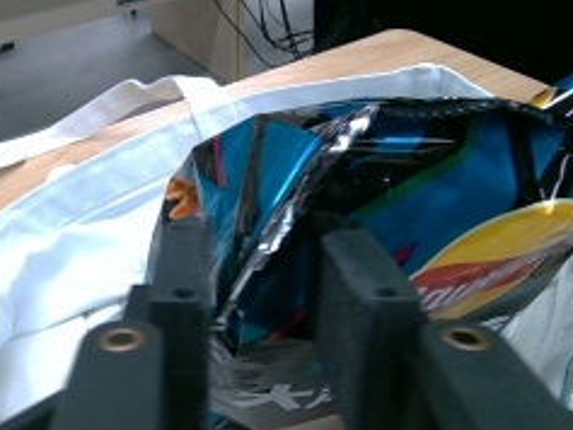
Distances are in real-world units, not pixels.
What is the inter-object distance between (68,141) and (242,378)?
0.353 m

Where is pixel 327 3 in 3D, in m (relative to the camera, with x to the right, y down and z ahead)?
(0.104, -0.564, 1.441)

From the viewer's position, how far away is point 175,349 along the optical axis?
0.077 metres

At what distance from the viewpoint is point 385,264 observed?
0.288 ft

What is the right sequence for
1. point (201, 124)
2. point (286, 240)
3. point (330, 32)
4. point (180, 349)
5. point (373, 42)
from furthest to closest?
point (330, 32) > point (373, 42) > point (201, 124) > point (286, 240) > point (180, 349)

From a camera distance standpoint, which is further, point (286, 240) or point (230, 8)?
point (230, 8)

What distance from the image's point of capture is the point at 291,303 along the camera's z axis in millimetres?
108

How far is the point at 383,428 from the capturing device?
0.083 meters

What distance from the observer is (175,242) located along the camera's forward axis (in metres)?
0.094

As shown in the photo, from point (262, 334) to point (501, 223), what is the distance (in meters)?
0.054

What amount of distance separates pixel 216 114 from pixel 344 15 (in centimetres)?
122.8

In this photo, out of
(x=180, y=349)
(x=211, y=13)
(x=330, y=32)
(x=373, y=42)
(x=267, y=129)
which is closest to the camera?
(x=180, y=349)

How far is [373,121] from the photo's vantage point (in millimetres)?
99

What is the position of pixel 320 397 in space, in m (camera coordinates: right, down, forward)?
(0.009, 0.053, 0.154)

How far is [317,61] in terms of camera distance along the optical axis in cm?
55.5

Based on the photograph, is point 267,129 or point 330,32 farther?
point 330,32

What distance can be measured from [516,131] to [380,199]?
28 millimetres

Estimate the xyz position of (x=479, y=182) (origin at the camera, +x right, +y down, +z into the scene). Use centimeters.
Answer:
(3.7, -0.6, 10.9)

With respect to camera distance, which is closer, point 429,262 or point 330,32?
point 429,262

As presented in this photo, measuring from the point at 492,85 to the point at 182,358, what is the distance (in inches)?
20.28

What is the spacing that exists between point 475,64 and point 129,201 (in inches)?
16.14

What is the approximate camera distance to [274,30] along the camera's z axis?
1.770m

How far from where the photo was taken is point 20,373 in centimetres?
23.5
